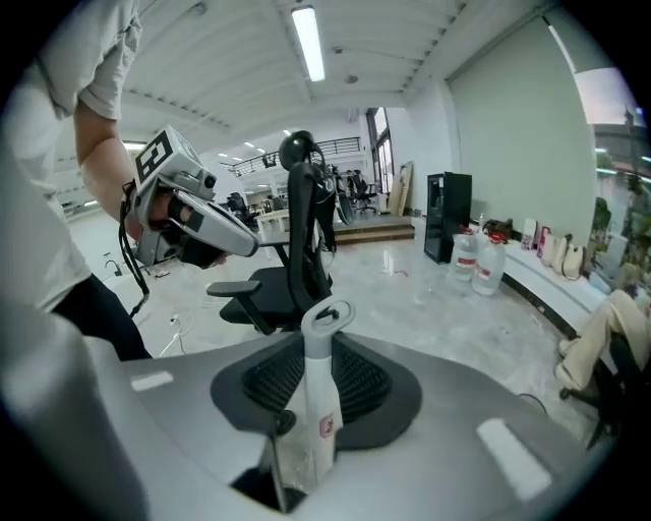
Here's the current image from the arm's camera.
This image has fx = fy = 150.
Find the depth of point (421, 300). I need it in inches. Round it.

46 inches

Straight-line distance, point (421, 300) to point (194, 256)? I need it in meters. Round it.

1.49 meters

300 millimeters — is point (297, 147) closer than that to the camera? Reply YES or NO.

NO

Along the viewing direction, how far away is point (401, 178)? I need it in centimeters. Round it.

316 centimeters

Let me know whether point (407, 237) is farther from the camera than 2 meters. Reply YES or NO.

YES

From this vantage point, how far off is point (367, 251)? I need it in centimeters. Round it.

236 centimeters

